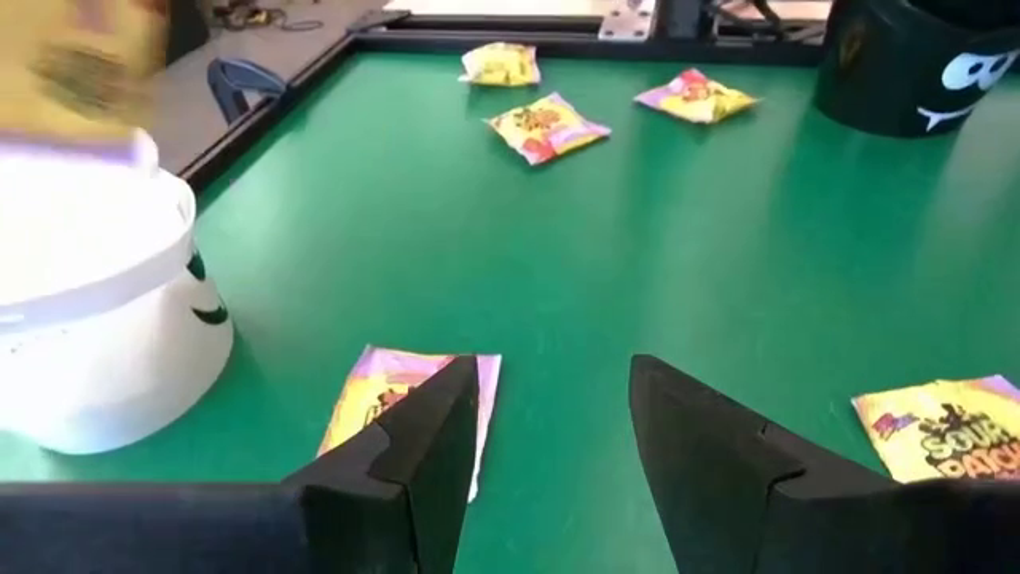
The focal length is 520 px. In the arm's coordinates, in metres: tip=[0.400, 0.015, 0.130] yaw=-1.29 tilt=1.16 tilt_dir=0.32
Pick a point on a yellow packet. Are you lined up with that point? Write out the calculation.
Yellow packet: at (944, 431)
Spot straight below the gripper: below the image
Offset right in the image ~ 0.168 m
Offset up in the image ~ 0.055 m
Image right, in the arm's axes = (cos(yaw), sin(yaw)) = (cos(-1.29), sin(-1.29)) = (0.277, -0.961)
Image up, in the arm's axes = (-sin(yaw), cos(yaw)) = (0.961, 0.277)
Move = offset right * image right + offset up * image up = 0.168 * (0.277, -0.961) + 0.055 * (0.961, 0.277) = (0.099, -0.146) m
New position = tip + move = (0.400, 0.015) + (0.099, -0.146) = (0.499, -0.131) m
Length of the move = sqrt(0.099**2 + (-0.146)**2) = 0.176 m
Lined up (within 0.02 m)? 0.176 >= 0.02, so no
